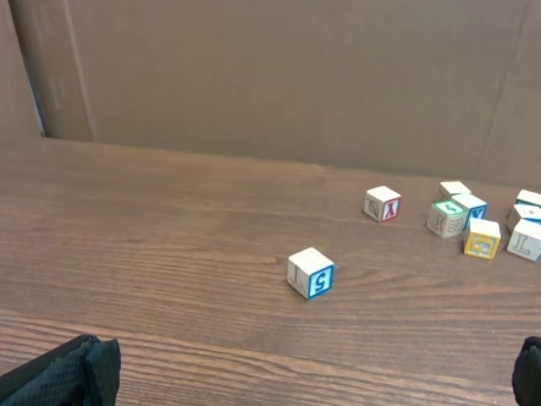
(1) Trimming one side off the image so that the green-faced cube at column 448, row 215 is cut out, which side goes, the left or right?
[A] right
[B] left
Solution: A
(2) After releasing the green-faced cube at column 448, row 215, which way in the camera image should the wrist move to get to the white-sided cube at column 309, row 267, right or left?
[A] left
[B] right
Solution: A
